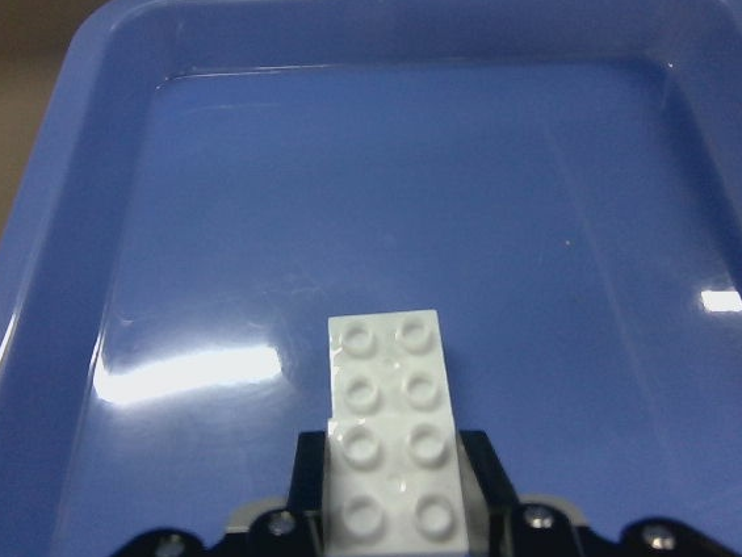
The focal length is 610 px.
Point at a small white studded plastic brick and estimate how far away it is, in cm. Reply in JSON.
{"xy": [392, 498], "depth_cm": 14.3}
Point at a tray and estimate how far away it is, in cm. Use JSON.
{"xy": [518, 151], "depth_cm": 23.4}
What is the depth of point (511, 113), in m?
0.244
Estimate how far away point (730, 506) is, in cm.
16.5
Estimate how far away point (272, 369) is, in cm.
19.3
